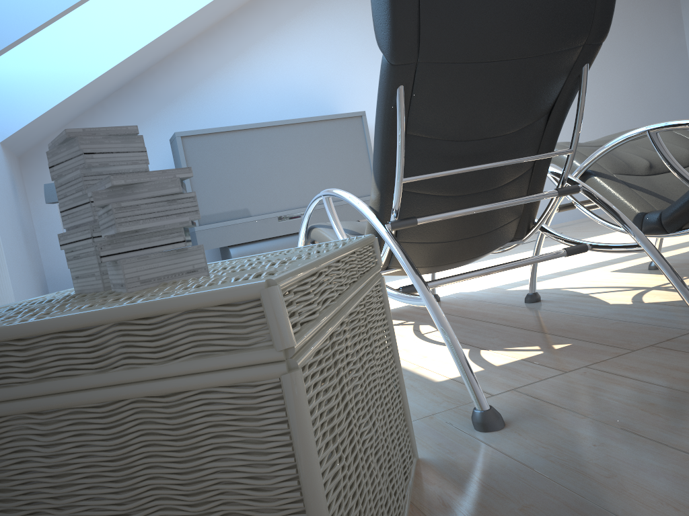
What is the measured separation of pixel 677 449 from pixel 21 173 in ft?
16.3

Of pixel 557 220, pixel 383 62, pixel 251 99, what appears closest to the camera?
pixel 383 62

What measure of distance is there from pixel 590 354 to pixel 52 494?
5.25 feet

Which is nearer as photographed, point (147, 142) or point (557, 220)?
point (147, 142)

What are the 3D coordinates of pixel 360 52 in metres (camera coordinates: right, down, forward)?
(0.15, -1.99, 5.75)

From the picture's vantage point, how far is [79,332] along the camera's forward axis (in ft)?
2.06

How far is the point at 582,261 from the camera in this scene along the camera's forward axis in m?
3.78

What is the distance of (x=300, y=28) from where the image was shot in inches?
219

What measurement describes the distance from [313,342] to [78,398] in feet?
0.84

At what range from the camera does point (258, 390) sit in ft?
1.97

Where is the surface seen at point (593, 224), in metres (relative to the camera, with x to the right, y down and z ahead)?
(2.54, -0.34, 6.09)

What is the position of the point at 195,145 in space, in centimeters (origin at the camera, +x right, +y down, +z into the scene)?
(-118, -89, 473)

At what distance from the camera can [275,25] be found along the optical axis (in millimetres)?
5473

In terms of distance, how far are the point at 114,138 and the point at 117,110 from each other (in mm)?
4339

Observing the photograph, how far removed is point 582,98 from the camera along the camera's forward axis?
1875mm

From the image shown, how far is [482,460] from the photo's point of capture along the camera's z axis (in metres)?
1.26

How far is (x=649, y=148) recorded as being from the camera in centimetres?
256

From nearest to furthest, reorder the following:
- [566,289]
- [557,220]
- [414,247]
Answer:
[414,247]
[566,289]
[557,220]

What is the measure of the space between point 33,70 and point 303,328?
14.4 feet

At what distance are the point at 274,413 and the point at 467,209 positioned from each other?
4.61 ft

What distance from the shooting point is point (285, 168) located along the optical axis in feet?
16.5

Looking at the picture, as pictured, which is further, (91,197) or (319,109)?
(319,109)

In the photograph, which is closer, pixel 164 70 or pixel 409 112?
pixel 409 112
